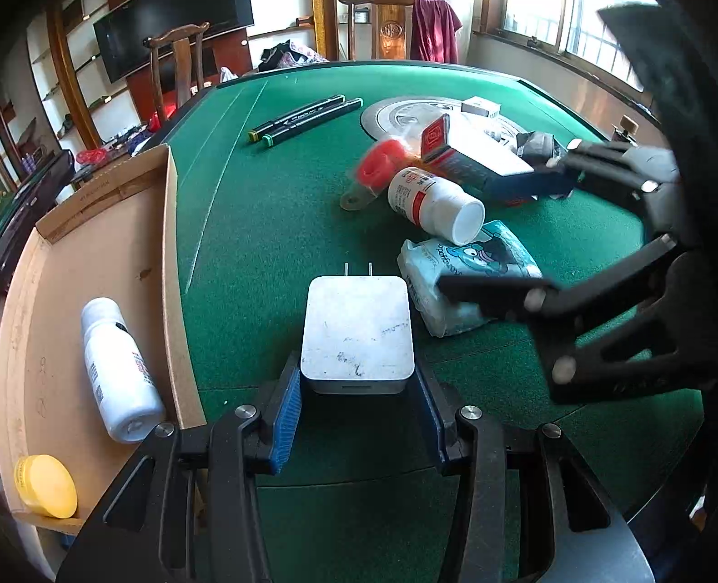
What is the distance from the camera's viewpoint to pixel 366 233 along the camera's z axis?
18.0cm

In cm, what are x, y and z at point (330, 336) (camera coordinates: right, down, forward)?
(-1.1, 1.8, 11.0)

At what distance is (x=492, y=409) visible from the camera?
11.6 centimetres

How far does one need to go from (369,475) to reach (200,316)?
0.127m

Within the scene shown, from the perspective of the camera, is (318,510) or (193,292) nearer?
(318,510)

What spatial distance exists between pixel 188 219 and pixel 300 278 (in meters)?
0.126

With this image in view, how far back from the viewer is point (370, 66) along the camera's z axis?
497mm

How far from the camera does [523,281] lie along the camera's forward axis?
105 millimetres

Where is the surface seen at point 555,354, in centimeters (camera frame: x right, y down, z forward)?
(7.6, 2.4, 8.8)

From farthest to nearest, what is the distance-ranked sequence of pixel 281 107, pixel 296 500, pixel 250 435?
pixel 281 107
pixel 296 500
pixel 250 435

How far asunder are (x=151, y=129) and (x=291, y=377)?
8.004ft

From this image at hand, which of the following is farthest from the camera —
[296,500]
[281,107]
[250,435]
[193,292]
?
[281,107]

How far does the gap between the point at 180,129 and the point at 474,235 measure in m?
0.470

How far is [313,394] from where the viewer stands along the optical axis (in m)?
0.125

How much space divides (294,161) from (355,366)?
208 millimetres

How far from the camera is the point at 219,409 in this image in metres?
0.118

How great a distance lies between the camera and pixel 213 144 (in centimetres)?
27.8

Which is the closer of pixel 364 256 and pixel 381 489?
pixel 381 489

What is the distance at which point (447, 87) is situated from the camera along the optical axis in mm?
399

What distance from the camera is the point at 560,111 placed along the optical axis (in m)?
0.415

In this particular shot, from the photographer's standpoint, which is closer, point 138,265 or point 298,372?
point 298,372

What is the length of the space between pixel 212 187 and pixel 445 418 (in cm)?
25.6

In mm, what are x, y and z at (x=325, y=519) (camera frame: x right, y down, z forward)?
(-14, 98, 91)
